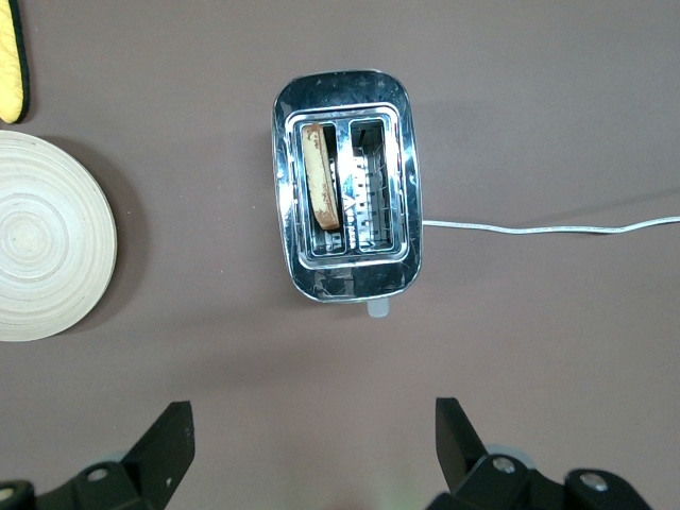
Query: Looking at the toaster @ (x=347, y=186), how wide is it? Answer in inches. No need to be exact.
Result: About 6 inches, judging by the image.
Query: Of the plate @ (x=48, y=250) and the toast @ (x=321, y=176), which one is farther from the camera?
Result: That's the plate.
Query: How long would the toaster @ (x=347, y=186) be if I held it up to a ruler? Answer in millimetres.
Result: My estimate is 249 millimetres.
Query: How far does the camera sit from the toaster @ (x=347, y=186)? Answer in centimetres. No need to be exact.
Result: Somewhere near 44 centimetres.
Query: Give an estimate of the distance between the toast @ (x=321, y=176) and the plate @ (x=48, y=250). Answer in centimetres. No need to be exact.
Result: Best guess: 48 centimetres.
